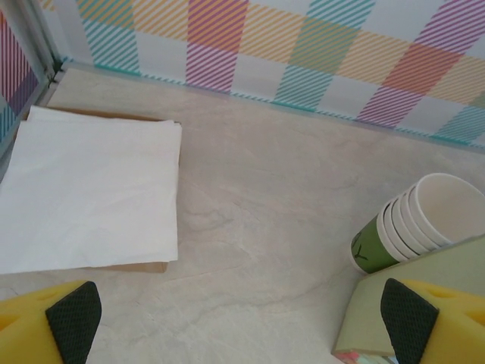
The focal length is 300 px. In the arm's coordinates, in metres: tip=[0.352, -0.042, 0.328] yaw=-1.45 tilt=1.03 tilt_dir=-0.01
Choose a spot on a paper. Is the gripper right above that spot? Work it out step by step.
Paper: pixel (88, 187)
Going straight down, the gripper lands at: (188, 349)
Gap right in the image ~ -0.138 m
Gap up in the image ~ 0.169 m
Image right, in the arm's axes = (cos(yaw), sin(yaw)) = (cos(-1.45), sin(-1.45)) = (0.121, -0.993)
Image up, in the arm's axes = (-sin(yaw), cos(yaw)) = (0.993, 0.121)
Move = gap right * image right + gap up * image up = -0.138 * (0.121, -0.993) + 0.169 * (0.993, 0.121) = (0.151, 0.157) m
New position = tip + move = (0.352, -0.042) + (0.151, 0.157) = (0.503, 0.115) m
Length of the move = sqrt(0.151**2 + 0.157**2) = 0.218 m
Lined up (within 0.02 m)? 0.218 >= 0.02, so no
